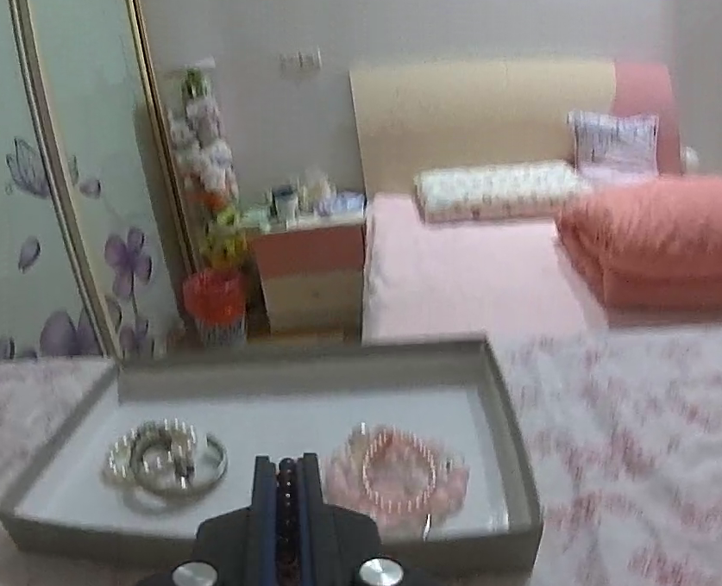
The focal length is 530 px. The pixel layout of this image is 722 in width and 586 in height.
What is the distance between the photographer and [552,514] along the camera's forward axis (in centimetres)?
27.9

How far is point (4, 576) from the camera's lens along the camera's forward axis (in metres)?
0.246

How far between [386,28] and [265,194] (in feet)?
3.066

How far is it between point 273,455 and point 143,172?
2022 millimetres

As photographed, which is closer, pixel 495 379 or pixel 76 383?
pixel 495 379

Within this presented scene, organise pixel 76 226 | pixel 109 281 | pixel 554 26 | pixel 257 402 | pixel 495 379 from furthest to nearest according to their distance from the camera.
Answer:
pixel 554 26, pixel 109 281, pixel 76 226, pixel 257 402, pixel 495 379

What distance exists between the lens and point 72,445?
358 millimetres

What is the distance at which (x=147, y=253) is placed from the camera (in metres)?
2.068

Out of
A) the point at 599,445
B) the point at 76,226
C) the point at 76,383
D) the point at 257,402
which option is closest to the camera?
the point at 599,445

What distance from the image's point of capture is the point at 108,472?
0.337 metres

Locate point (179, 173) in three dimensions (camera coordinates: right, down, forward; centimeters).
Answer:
(-77.8, -53.7, 219.2)

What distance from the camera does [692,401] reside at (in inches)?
14.02

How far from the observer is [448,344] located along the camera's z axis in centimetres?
42.4

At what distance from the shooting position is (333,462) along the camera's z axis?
0.331m

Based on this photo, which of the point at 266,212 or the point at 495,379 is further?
the point at 266,212

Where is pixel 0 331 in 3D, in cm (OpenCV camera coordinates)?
(-95.4, 8.5, 117.6)

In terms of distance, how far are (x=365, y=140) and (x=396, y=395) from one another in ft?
6.352

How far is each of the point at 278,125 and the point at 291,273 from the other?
68.2cm

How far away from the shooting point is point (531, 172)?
2044 mm

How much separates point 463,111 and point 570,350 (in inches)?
74.49

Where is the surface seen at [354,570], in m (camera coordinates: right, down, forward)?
(0.000, 0.044, 0.077)

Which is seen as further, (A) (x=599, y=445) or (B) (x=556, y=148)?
(B) (x=556, y=148)

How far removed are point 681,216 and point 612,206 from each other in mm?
186
